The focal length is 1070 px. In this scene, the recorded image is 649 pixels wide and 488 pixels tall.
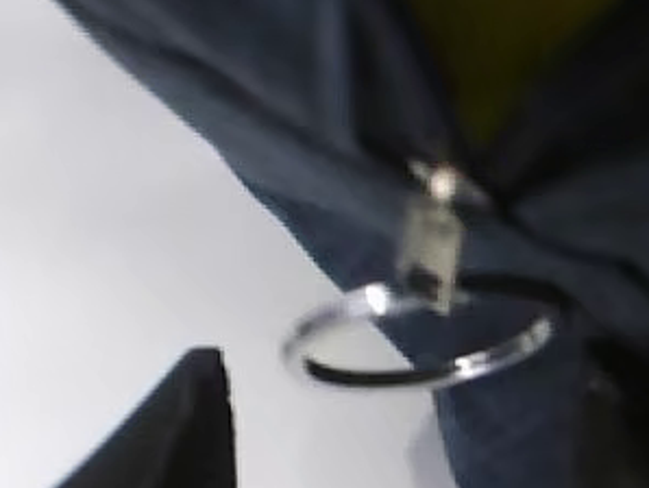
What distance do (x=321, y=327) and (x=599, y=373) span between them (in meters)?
0.090

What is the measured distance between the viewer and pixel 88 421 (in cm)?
18.9

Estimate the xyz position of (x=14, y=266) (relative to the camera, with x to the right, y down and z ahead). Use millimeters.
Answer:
(-57, 4, 203)

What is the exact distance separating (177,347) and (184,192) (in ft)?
0.103

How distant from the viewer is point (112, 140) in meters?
0.213

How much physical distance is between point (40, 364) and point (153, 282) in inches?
0.94

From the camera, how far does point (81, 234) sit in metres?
0.205

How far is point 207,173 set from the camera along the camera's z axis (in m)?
0.209

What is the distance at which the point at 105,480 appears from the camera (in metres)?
0.090

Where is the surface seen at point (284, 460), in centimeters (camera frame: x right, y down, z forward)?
(-0.7, 3.6, 18.2)

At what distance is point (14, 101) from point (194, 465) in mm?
137

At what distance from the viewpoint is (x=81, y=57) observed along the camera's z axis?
0.222m

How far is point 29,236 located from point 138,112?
0.032 m

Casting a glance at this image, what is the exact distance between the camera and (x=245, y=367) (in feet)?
0.625

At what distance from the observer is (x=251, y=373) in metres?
0.190

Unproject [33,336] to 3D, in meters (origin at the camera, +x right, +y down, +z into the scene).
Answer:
(-0.051, 0.016, 0.197)

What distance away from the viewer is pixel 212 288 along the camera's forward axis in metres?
0.198
